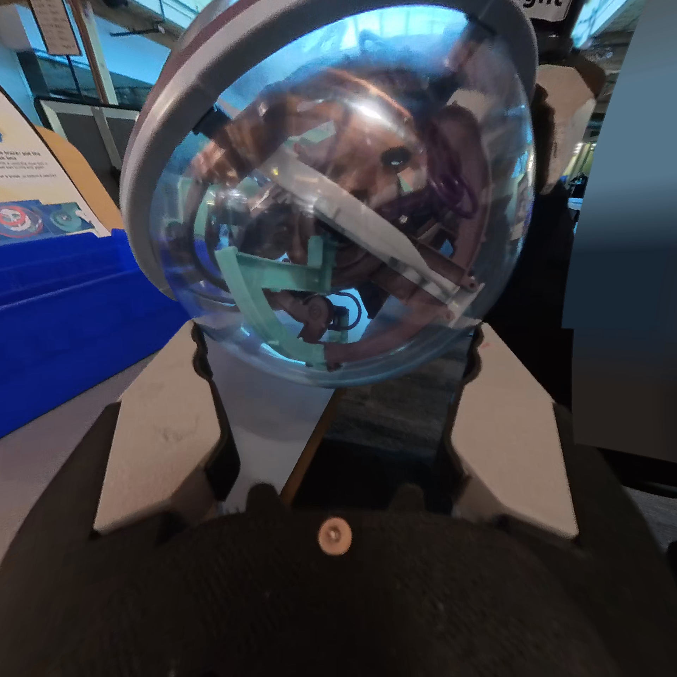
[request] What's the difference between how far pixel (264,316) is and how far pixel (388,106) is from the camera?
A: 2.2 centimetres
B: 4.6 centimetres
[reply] A
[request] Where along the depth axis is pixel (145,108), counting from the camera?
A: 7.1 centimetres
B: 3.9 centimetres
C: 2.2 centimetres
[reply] A
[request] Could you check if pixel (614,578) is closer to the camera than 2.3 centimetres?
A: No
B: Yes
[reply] A
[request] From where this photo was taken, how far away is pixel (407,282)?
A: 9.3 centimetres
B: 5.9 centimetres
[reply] A
